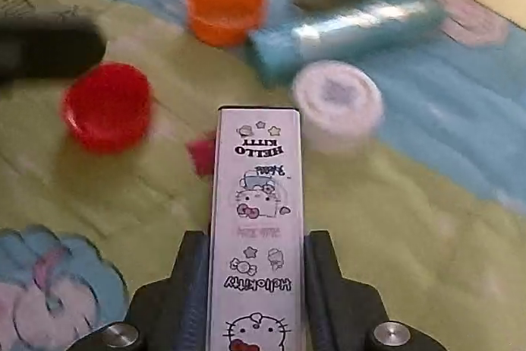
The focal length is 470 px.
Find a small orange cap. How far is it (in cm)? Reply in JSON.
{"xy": [224, 2], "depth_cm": 17.7}
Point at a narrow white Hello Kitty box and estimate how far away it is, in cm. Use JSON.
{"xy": [258, 335], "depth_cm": 10.5}
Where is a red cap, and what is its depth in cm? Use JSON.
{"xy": [106, 105], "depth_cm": 15.2}
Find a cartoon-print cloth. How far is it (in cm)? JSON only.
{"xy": [515, 212], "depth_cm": 13.9}
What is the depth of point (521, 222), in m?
0.137
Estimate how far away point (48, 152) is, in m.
0.147
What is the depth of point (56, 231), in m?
0.133
